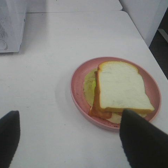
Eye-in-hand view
Does the sandwich at pixel (x=121, y=90) sit on the left-hand side of the gripper in this picture?
Options: Yes | No
-> No
Is the gripper's aim off the round pink plate at pixel (x=77, y=88) by no more than 4.8 cm?
Options: No | Yes
-> No
how far ahead of the gripper tips is the sandwich at pixel (x=121, y=90) along its axis
Options: 24.1 cm | 33.9 cm | 47.9 cm
-> 24.1 cm
